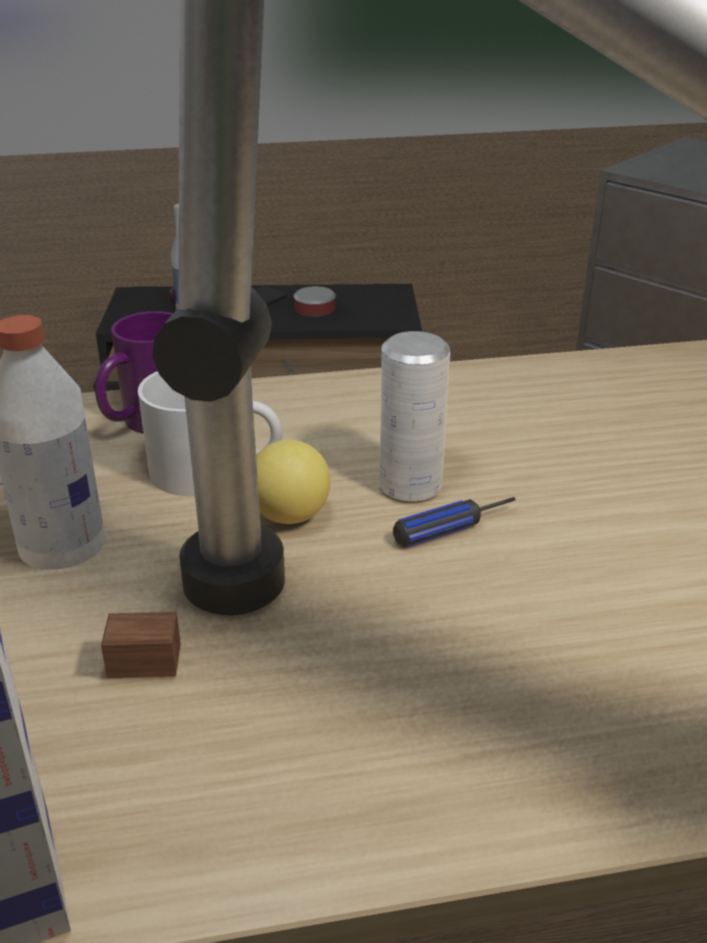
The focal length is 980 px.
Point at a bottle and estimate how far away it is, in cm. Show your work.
Location: (45, 453)
Opposite edges: (20, 315), (63, 568)
Size in the image = sqrt((63 - 20)^2 + (568 - 315)^2) = 257 px
Actual size ≈ 19.2 cm
Depth = focal length * actual size / size in the image = 980 * 19.2 / 257 = 73.2 cm
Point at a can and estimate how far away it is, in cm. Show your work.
Location: (413, 415)
Opposite edges: (413, 502), (416, 332)
Size in the image = sqrt((416 - 413)^2 + (502 - 332)^2) = 170 px
Actual size ≈ 13.9 cm
Depth = focal length * actual size / size in the image = 980 * 13.9 / 170 = 80.1 cm
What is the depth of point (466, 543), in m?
0.767
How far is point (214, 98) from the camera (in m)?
0.514
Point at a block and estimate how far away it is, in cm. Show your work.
Location: (141, 645)
Opposite edges: (101, 646), (179, 643)
Size in the image = sqrt((179 - 101)^2 + (646 - 643)^2) = 78 px
Actual size ≈ 5.0 cm
Depth = focal length * actual size / size in the image = 980 * 5.0 / 78 = 62.8 cm
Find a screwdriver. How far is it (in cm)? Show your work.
Location: (440, 521)
Opposite edges: (450, 503), (458, 531)
Size in the image = sqrt((458 - 450)^2 + (531 - 503)^2) = 29 px
Actual size ≈ 2.2 cm
Depth = focal length * actual size / size in the image = 980 * 2.2 / 29 = 74.3 cm
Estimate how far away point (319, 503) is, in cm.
76.6
